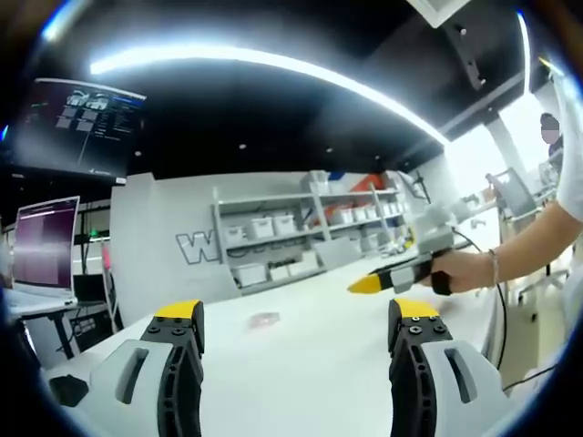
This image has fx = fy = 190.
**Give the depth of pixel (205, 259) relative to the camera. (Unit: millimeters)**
2545 millimeters

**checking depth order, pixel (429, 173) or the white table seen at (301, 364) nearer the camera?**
the white table seen at (301, 364)

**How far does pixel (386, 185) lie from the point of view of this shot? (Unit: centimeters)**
462.6 centimeters

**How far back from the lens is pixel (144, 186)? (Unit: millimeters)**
2250 millimeters

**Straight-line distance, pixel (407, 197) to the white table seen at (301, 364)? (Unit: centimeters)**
538.6 centimeters

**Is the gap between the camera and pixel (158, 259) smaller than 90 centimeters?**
no

